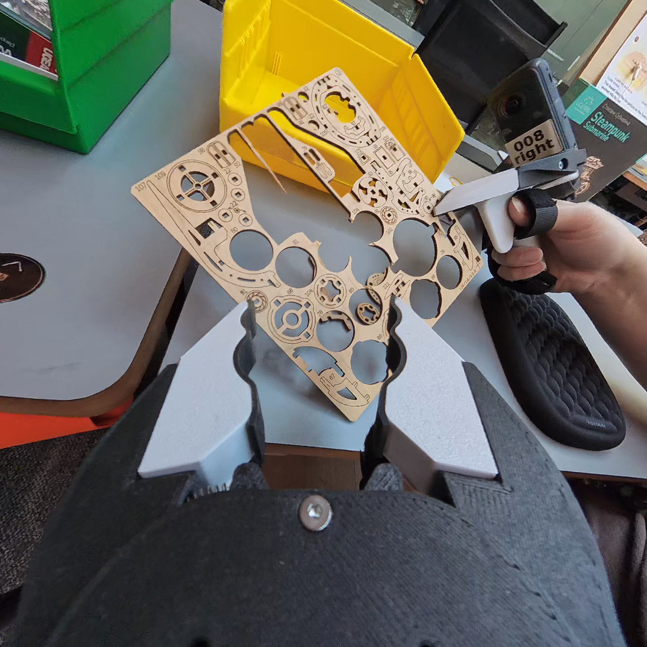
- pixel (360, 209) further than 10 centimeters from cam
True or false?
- true
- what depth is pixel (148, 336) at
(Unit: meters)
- 0.163 meters
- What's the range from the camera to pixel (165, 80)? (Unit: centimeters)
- 31.6 centimeters
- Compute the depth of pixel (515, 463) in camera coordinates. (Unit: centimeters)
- 6.1 centimeters
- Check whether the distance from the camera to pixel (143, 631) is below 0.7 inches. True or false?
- false
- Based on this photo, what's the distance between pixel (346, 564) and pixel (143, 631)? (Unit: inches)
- 1.2 inches
